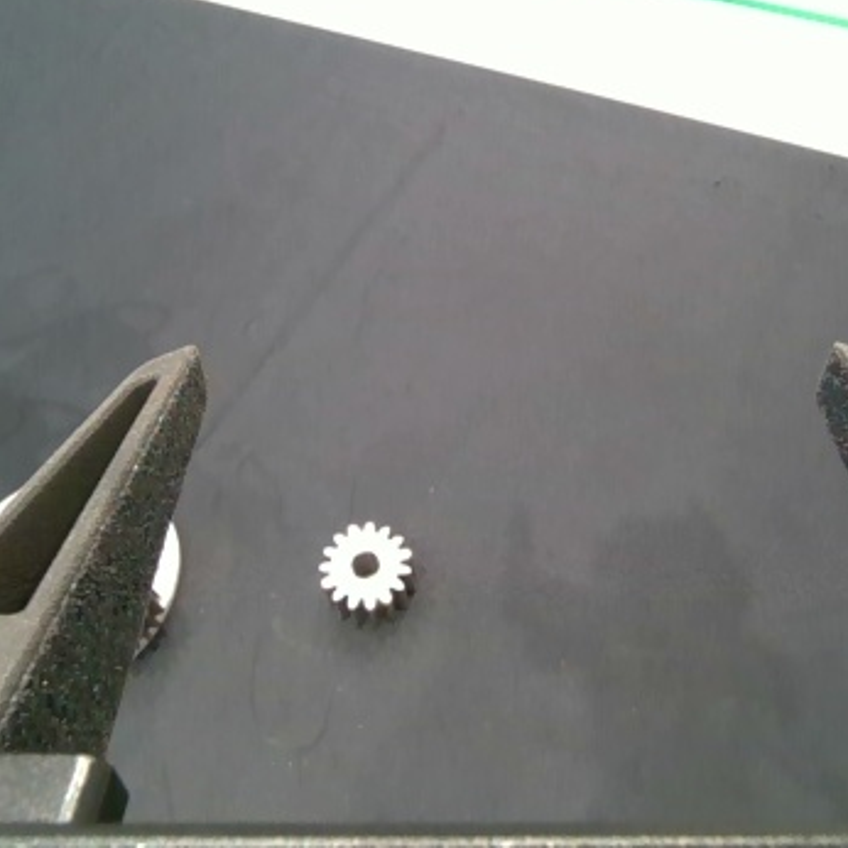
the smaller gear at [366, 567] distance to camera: 18.0 in
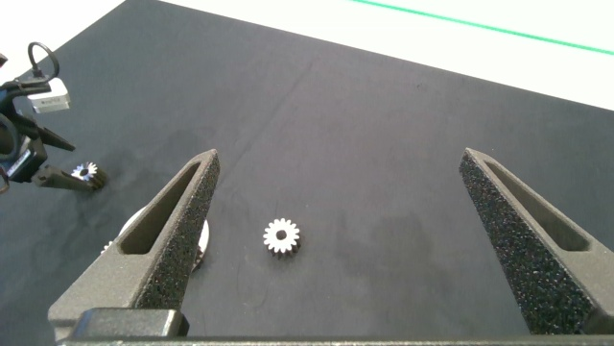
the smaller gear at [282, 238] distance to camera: 18.1 in
